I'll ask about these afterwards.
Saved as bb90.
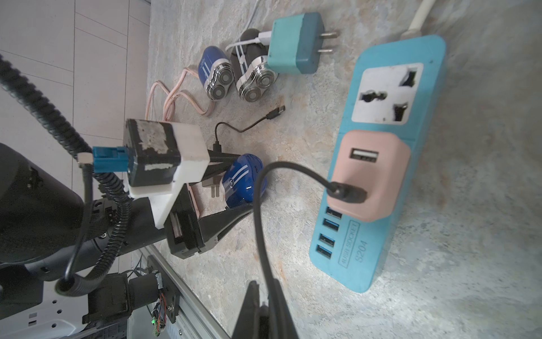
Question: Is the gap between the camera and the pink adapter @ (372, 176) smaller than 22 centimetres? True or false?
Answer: True.

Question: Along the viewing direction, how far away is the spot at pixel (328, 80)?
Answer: About 18.5 centimetres.

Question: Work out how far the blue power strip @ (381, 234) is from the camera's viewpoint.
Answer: About 12.7 centimetres.

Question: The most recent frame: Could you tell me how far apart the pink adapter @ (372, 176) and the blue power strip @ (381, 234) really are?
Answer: About 5.4 centimetres.

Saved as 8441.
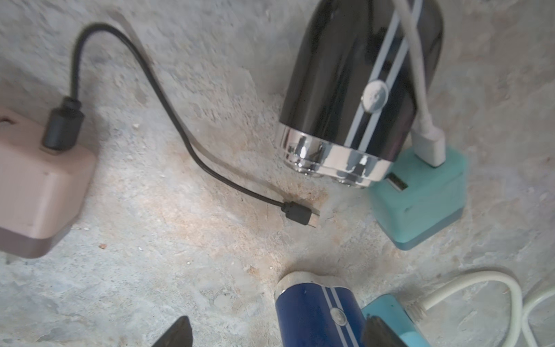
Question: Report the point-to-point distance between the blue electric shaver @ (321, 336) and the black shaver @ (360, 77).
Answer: About 11.8 centimetres.

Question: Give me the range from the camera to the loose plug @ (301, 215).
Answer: About 13.4 centimetres.

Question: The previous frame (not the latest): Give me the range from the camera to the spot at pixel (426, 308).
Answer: About 13.3 centimetres.

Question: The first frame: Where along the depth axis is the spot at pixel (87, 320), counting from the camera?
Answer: About 34.2 centimetres.

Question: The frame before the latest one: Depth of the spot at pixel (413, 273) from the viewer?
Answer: About 13.9 centimetres.

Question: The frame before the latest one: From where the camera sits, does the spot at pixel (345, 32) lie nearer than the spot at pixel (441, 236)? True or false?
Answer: False.

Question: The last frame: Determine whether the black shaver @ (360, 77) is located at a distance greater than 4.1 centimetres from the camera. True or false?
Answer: True.

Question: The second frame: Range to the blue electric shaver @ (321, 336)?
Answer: About 11.7 centimetres.

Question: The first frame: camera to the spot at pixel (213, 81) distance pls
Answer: About 27.4 centimetres.

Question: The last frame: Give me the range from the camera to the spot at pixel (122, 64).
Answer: About 10.1 centimetres.

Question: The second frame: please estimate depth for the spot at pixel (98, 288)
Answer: About 13.6 centimetres.

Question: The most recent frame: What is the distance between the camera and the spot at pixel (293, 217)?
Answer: About 13.3 centimetres.

